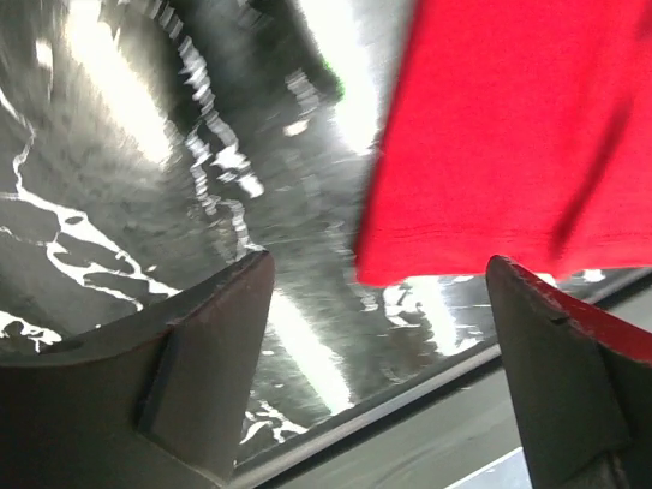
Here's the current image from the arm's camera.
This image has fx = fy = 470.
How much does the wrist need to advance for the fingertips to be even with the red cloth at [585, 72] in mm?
112

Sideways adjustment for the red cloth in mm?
right 97

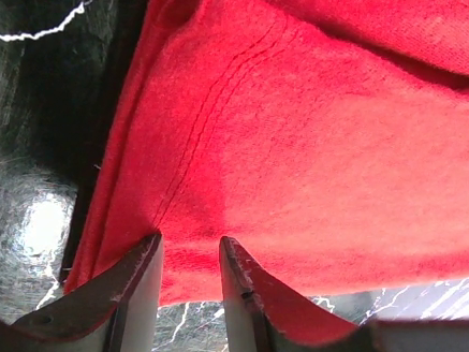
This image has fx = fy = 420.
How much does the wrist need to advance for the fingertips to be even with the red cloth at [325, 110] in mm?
24

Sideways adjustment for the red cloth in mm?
right 44

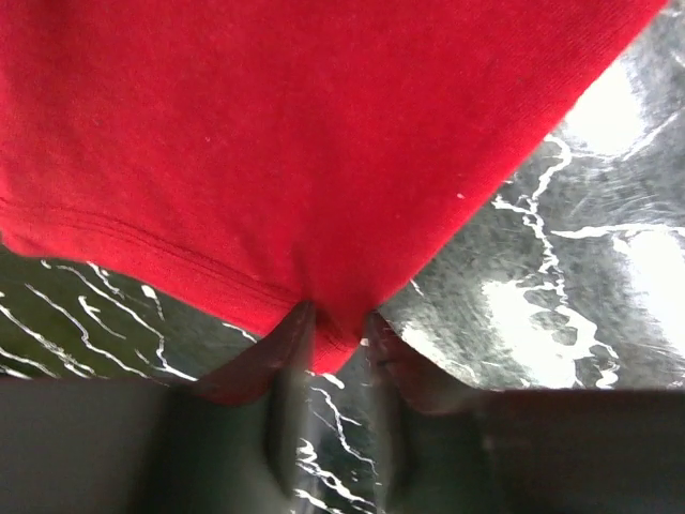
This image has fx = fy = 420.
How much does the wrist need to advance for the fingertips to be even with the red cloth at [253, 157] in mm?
15

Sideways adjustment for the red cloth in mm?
left 24

